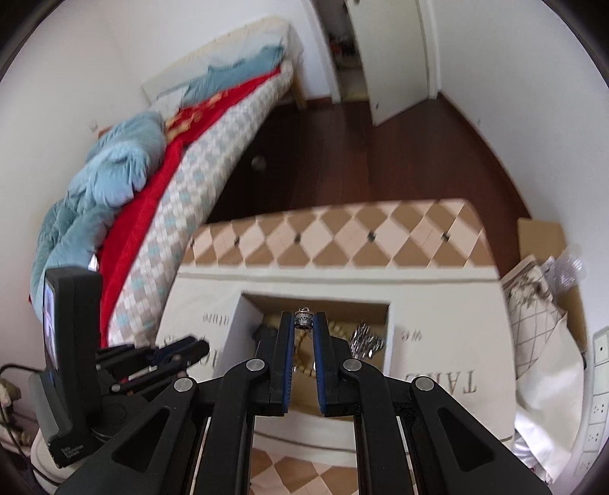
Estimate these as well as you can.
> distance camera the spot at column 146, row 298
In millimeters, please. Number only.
436
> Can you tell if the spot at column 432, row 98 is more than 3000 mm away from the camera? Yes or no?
No
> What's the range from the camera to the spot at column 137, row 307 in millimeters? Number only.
417
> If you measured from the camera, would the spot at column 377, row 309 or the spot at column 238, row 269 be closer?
spot at column 377, row 309
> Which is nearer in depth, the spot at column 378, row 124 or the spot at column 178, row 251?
spot at column 178, row 251
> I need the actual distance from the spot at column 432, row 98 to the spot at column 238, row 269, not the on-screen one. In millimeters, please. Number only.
2179
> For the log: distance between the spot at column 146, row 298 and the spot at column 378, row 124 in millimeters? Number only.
1606
